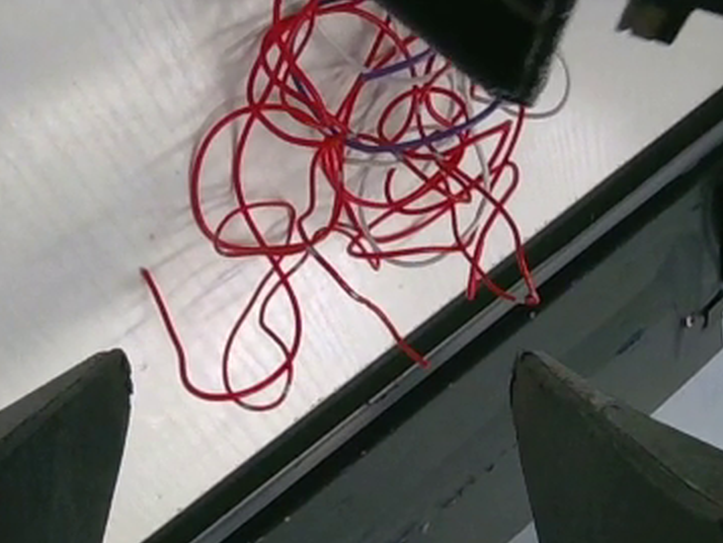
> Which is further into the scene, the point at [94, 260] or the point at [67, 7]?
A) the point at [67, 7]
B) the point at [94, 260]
B
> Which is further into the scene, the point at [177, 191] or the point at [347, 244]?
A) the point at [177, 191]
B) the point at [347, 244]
B
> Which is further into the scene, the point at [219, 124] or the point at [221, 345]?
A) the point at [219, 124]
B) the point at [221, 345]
B
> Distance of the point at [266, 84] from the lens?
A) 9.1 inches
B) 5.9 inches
A
